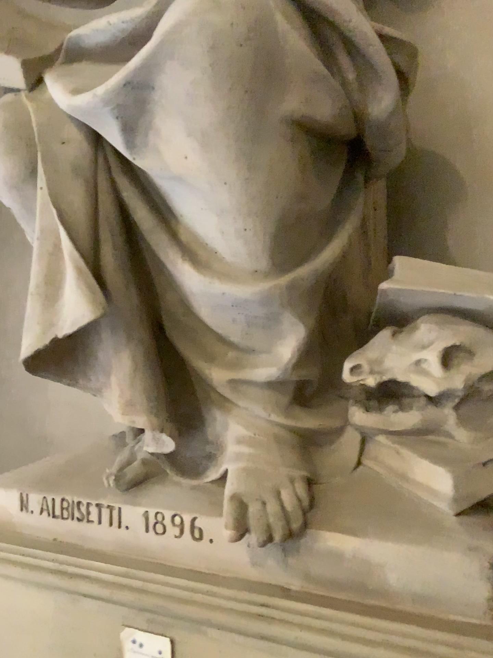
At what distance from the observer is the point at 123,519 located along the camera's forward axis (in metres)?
1.40

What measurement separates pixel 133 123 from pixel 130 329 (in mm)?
444

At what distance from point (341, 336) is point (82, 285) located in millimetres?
704

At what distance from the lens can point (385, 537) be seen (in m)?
1.10

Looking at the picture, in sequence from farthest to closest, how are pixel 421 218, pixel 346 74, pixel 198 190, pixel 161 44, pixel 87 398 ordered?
pixel 87 398, pixel 421 218, pixel 346 74, pixel 198 190, pixel 161 44

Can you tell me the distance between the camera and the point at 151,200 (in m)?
1.29

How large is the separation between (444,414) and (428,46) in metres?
1.49

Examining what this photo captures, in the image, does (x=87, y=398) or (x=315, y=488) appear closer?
(x=315, y=488)

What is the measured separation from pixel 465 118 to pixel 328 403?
118cm

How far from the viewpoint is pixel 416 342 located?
1.23m

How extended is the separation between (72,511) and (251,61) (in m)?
1.20

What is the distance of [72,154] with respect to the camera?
1.27m

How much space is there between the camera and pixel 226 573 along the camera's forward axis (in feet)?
4.08

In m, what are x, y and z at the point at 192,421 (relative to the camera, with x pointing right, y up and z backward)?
(-0.15, -0.25, -1.46)

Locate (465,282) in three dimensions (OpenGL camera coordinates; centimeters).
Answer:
(48, 10, -121)

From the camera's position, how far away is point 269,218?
3.71 ft

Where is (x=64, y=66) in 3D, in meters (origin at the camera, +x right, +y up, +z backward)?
(-0.46, 0.66, -1.38)

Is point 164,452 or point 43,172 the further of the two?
point 164,452

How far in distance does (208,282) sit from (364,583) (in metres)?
0.70

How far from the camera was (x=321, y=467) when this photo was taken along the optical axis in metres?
1.33

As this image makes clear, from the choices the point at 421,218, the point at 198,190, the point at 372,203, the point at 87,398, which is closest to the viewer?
the point at 198,190

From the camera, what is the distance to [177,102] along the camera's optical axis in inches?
40.8
